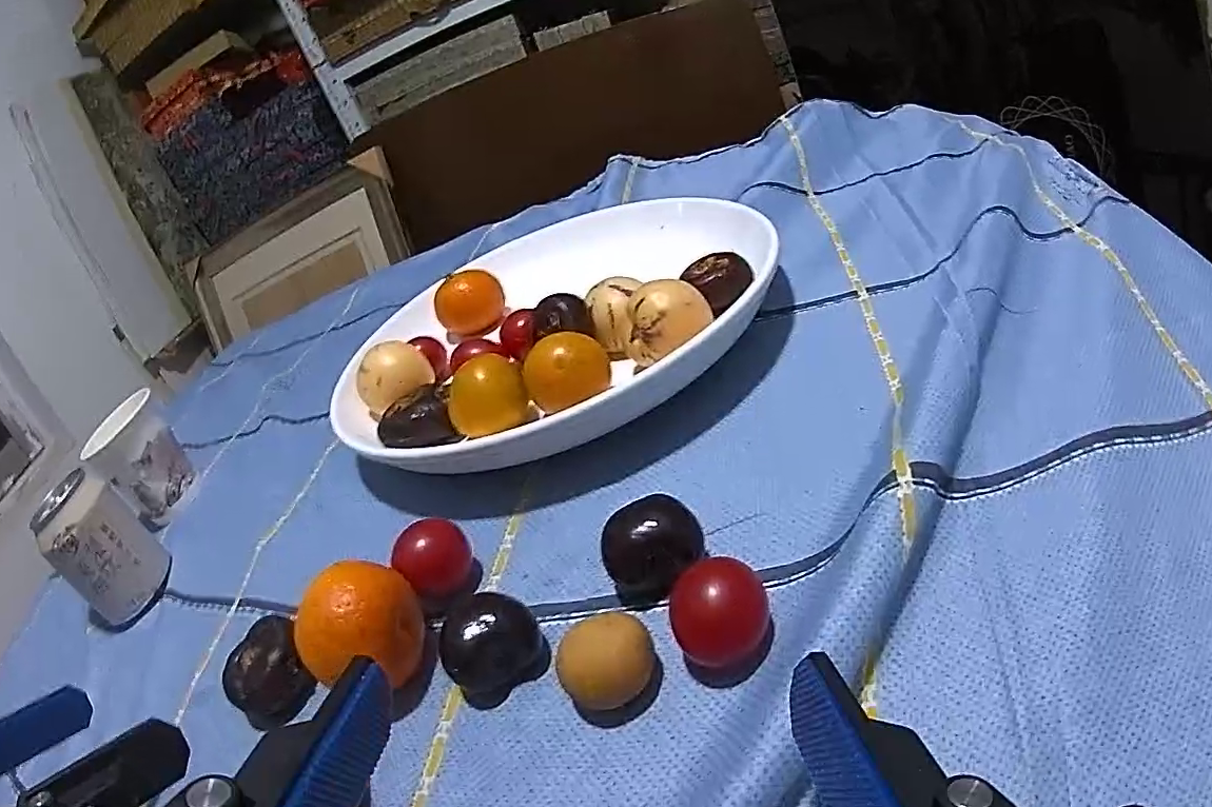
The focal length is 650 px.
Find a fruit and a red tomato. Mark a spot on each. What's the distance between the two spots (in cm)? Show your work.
Fruit: pixel (357, 606), depth: about 19.4 cm
Red tomato: pixel (721, 611), depth: about 16.7 cm
Offset in the image plane: about 10.8 cm
Depth offset = 19.4 - 16.7 = 2.7 cm
Distance = sqrt(offset in the image plane^2 + depth offset^2) = sqrt(10.8^2 + 2.7^2) = 11.1 cm
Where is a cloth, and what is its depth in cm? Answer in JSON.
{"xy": [1019, 464], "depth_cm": 18.3}
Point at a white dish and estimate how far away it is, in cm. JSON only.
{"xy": [644, 240], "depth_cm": 39.8}
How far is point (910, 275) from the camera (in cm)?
29.0
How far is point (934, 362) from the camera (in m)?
0.204
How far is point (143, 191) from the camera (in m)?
1.276
